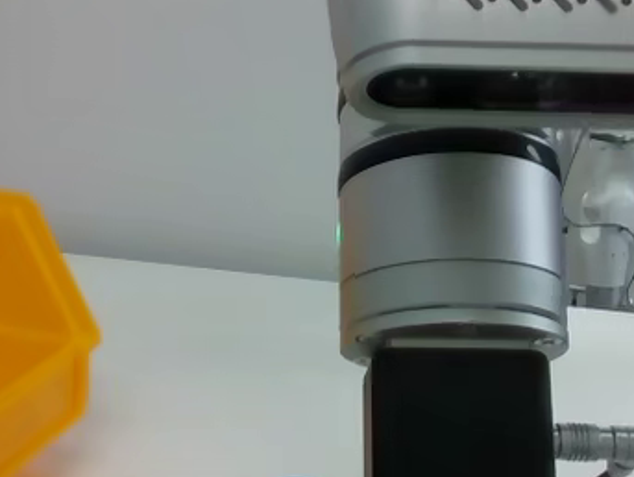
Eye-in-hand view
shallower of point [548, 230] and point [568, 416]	point [548, 230]
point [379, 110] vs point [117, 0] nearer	point [379, 110]
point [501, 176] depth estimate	0.22 m
